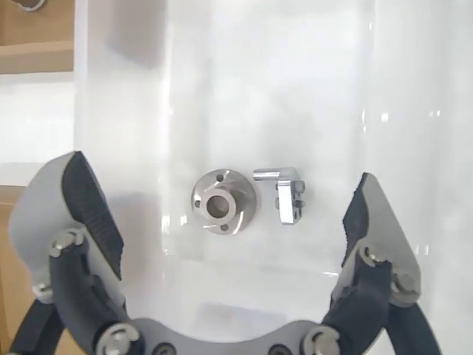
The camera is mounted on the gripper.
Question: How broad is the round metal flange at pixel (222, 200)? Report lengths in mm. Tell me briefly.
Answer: The round metal flange at pixel (222, 200): about 53 mm.

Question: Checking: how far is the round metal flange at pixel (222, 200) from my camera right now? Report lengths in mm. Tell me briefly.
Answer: Looks like 219 mm.

